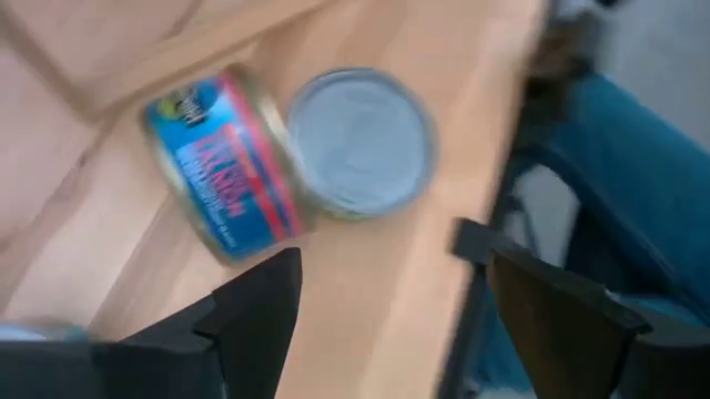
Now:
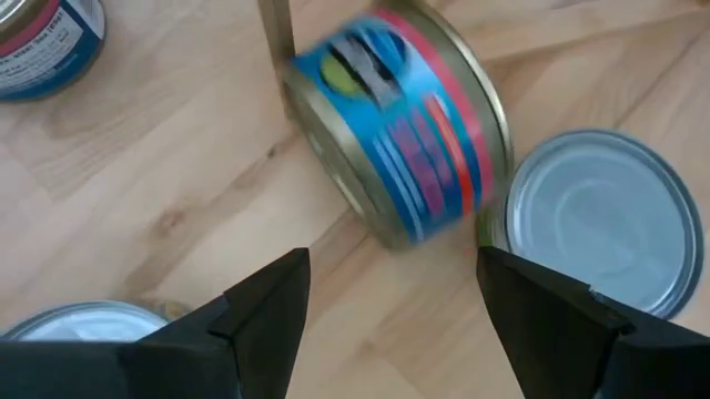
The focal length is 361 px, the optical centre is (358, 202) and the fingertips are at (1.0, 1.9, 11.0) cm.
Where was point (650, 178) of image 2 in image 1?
[384, 92]
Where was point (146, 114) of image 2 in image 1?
out of view
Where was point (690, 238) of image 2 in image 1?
[418, 125]
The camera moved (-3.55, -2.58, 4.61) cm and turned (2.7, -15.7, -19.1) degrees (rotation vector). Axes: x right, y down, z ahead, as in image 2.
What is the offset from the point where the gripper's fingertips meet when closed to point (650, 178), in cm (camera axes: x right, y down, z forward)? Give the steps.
Same point in image 1: (384, 92)
Lens distortion: small
With the camera's turn undone = (384, 92) rotated by (-2.7, 15.7, 19.1) degrees = (520, 135)
Parallax in x = 520 − 650 = -130 px
Pixels from centre = 520 − 358 = 162 px
Depth = (focal length × move right − pixels from centre × move ahead) / parallax = (361 × (-3.55) − 162 × 4.61) / (-130) = (-1281.55 − 746.82) / (-130) = -2028.37 / (-130) = 15.6 cm
Right of the camera ≈ 12.8 cm
Down from the camera ≈ -1.0 cm
From the fingertips = (right, down, depth) − fingertips = (12.8, -1.0, 15.6) − (1.0, 1.9, 11.0) = (11.8, -2.9, 4.6) cm
Between the fingers? no
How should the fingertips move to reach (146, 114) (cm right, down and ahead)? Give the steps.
Same point in image 1: out of view, so can't triangulate
Depth by eye ≈ 17.4 cm
Right of the camera = (x − centre x) × depth / focal length = (146 − 358) × 17.4 / 361 = -10.2 cm
Down from the camera = (y − centre y) × depth / focal length = (114 − 202) × 17.4 / 361 = -4.2 cm
From the fingertips = (right, down, depth) − fingertips = (-10.2, -4.2, 17.4) − (1.0, 1.9, 11.0) = (-11.2, -6.1, 6.4) cm
Between the fingers? no
